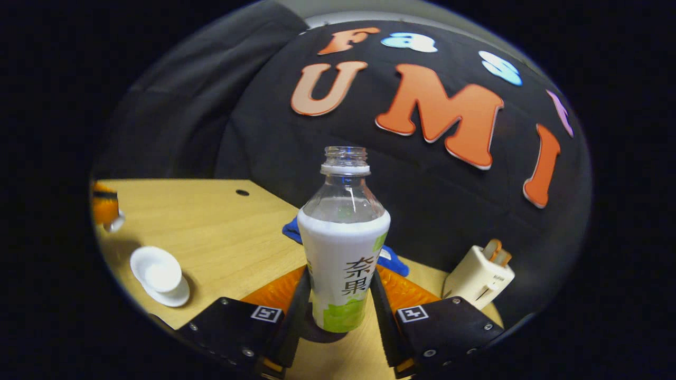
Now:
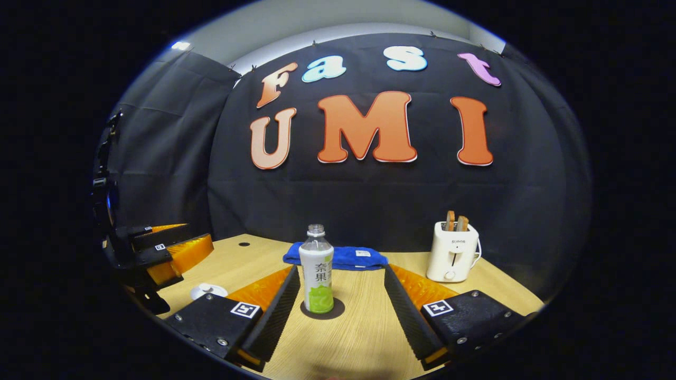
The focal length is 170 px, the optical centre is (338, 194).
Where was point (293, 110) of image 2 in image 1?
[363, 63]
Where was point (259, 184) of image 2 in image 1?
[288, 129]
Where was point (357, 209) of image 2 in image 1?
[397, 198]
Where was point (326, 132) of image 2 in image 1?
[397, 97]
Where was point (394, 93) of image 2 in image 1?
[487, 91]
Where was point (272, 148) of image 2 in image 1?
[321, 95]
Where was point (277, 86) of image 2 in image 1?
[349, 41]
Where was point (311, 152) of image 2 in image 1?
[368, 112]
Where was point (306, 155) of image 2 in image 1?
[361, 114]
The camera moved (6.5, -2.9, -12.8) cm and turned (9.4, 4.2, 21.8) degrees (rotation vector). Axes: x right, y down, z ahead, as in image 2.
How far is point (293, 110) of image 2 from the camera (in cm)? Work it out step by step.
In image 1: (363, 63)
Lens distortion: too large to triangulate
Depth ≈ 62.1 cm
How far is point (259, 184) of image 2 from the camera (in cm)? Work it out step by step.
In image 1: (288, 129)
Lens distortion: too large to triangulate
Depth ≈ 69.5 cm
